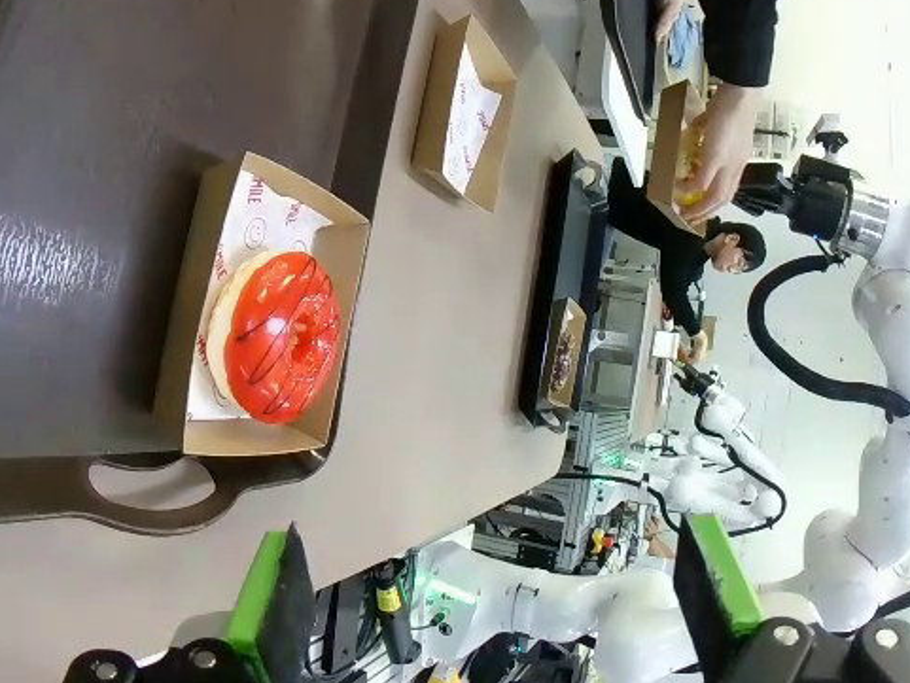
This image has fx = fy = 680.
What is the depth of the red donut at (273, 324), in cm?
36.4
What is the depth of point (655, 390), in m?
2.924
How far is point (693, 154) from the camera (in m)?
0.653
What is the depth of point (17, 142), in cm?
21.5
